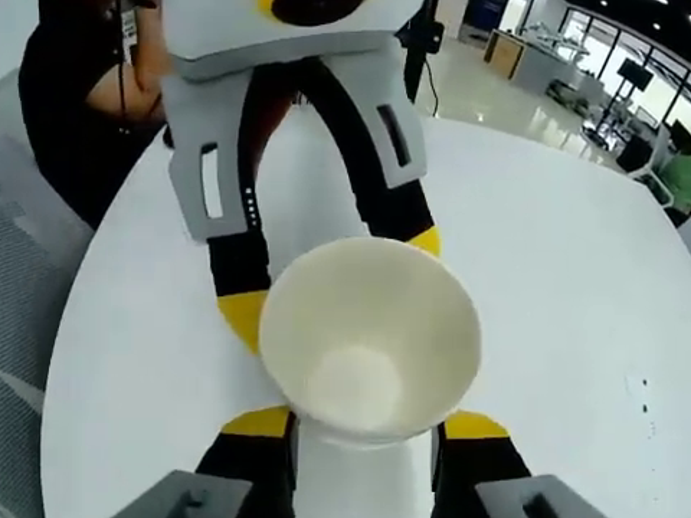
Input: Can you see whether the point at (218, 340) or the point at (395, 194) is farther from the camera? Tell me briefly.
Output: the point at (218, 340)
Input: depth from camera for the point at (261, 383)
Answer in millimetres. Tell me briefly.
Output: 192 mm from the camera.
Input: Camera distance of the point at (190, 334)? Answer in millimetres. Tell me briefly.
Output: Depth: 206 mm.
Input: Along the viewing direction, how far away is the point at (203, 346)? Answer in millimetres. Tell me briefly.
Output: Somewhere near 202 mm.
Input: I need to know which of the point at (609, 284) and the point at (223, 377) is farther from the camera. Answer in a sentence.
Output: The more distant is the point at (609, 284).
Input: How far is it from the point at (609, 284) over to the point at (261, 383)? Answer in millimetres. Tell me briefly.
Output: Best guess: 422 mm.
